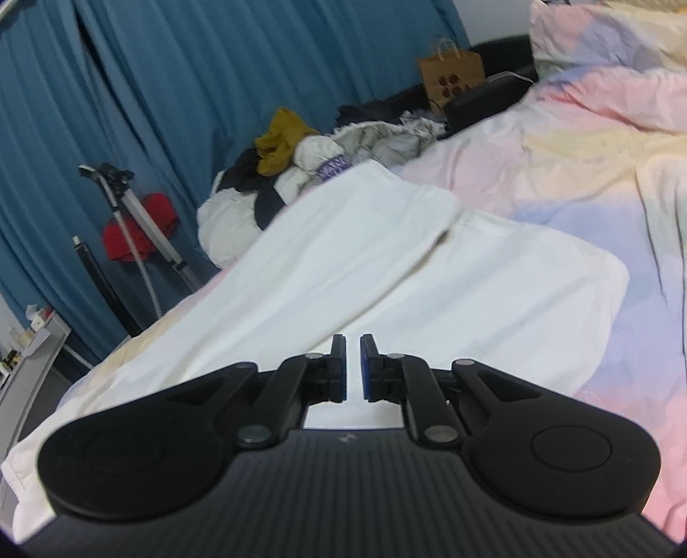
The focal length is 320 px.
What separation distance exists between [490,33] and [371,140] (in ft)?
3.716

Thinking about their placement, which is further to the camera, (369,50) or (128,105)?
(369,50)

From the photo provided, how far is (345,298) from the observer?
351 mm

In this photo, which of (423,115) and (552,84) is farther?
(423,115)

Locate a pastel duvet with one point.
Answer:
[601, 150]

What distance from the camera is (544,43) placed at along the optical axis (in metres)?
0.619

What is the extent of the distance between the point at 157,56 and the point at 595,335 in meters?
1.747

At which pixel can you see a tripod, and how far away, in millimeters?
(148, 225), 1148 millimeters

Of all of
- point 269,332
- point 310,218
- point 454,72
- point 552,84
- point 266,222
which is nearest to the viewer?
point 269,332

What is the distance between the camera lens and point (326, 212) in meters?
0.478

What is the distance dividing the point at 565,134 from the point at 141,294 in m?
1.868

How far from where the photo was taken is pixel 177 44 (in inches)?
41.83

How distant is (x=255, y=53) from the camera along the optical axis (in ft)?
4.015

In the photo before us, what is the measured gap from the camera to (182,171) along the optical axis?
1.325m

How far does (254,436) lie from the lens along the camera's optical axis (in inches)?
2.14

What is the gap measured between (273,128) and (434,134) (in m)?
0.645

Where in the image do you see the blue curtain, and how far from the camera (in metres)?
(171, 86), 1.143 metres

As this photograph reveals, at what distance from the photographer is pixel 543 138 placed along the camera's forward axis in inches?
17.14

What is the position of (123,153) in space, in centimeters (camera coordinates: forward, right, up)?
(119.3, -110.2, 56.9)

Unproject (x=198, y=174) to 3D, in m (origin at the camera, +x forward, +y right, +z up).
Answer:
(1.358, -0.725, 0.456)

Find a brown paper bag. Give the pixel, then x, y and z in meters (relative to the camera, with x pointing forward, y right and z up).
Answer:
[451, 73], at (1.267, 0.481, 0.940)
